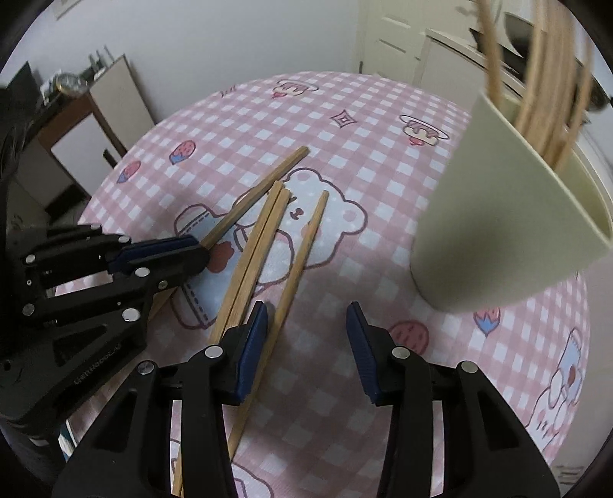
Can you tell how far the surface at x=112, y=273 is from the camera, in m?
0.092 meters
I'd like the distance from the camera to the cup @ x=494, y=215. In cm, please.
5.3 centimeters
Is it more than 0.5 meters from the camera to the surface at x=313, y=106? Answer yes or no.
No
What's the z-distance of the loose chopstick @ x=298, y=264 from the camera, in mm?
134 millimeters
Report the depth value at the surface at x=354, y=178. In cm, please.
16.2 centimeters
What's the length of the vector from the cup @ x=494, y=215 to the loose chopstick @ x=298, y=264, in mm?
103 millimeters
